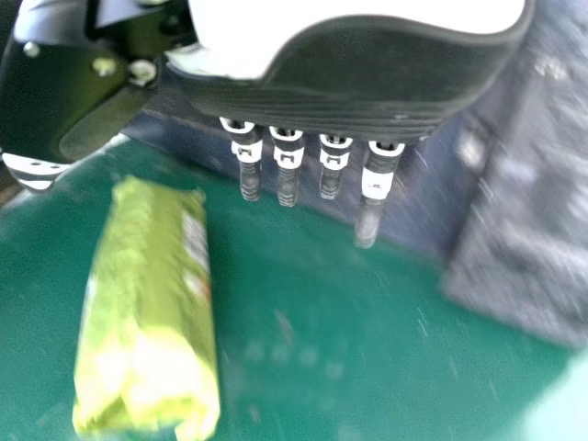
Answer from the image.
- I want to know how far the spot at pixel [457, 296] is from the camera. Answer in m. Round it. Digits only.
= 0.18
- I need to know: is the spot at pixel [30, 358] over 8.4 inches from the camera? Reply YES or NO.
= NO
